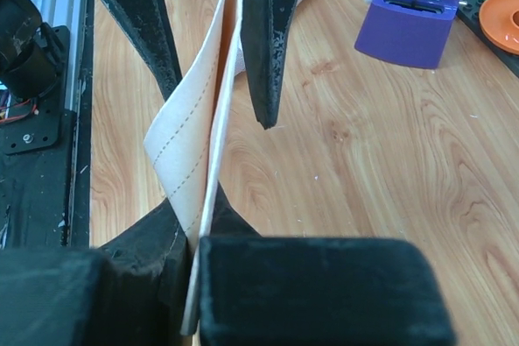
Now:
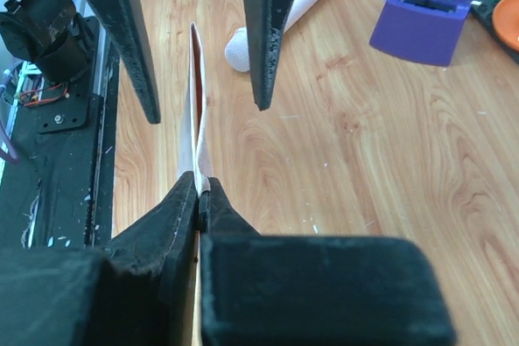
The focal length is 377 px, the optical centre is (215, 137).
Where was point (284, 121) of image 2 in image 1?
[271, 132]
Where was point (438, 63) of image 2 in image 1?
[427, 66]
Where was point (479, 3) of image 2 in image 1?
[464, 3]
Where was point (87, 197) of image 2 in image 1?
[62, 223]
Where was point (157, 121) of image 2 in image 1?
moved
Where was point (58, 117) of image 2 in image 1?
[27, 136]
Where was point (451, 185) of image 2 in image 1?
[447, 194]
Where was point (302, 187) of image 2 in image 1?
[292, 203]
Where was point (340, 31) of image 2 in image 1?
[323, 34]
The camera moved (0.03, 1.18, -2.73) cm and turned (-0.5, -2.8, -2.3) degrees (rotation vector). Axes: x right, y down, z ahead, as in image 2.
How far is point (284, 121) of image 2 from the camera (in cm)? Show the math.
Same point in image 1: (271, 132)
Lens distortion: small
Corrected for the turn = (271, 132) rotated by (0.5, 2.8, 2.3) degrees = (290, 131)
Disparity in y = 131 - 121 = 10 px
Pixels from centre = 131 - 137 = -6 px
Depth = (focal length · move down - pixels from centre · move ahead) / disparity = (377 · 1.18 - (-6) · (-2.73)) / 10 = (444.86 - 16.38) / 10 = 428.48 / 10 = 42.8 cm
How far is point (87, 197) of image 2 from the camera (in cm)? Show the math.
Same point in image 1: (62, 223)
Lens distortion: small
Corrected for the turn = (62, 223) rotated by (0.5, 2.8, 2.3) degrees = (80, 212)
Disparity in y = 212 - 197 = 15 px
Pixels from centre = 212 - 137 = 75 px
Depth = (focal length · move down - pixels from centre · move ahead) / disparity = (377 · 1.18 - 75 · (-2.73)) / 15 = (444.86 - (-204.75)) / 15 = 649.61 / 15 = 43.3 cm
